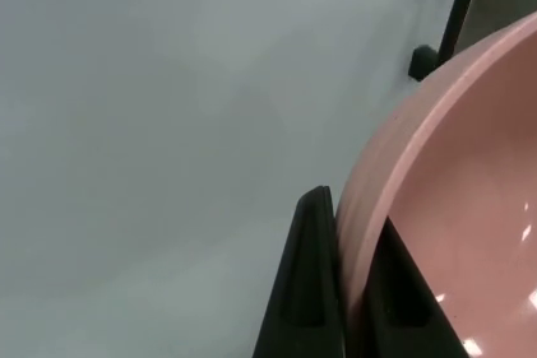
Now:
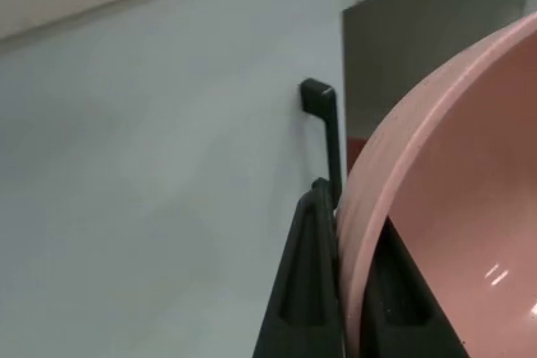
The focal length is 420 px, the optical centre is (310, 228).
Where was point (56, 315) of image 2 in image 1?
[107, 86]
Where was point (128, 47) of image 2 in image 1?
out of view
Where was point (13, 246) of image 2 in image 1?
out of view
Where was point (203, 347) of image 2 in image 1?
[251, 192]
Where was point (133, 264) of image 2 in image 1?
[204, 54]
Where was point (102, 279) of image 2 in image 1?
[166, 60]
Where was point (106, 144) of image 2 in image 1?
out of view
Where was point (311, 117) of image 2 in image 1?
out of view
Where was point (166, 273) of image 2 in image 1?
[236, 84]
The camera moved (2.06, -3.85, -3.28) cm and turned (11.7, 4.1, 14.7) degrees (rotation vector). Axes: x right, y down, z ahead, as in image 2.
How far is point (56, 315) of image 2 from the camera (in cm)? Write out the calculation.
Same point in image 1: (107, 86)
Lens distortion: small
Corrected for the turn = (107, 86) rotated by (-11.7, -4.1, -14.7) degrees = (57, 231)
Shift in y = 231 − 315 = -84 px
Pixels from centre = 231 − 228 = 3 px
Depth = (focal length × move down − pixels from centre × move ahead) / shift = (420 × (-3.85) − 3 × (-3.28)) / (-84) = (-1617 − (-9.84)) / (-84) = -1607.16 / (-84) = 19.1 cm
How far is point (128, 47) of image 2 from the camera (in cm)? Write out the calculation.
Same point in image 1: out of view, so can't triangulate
Estimated depth ≈ 15.9 cm
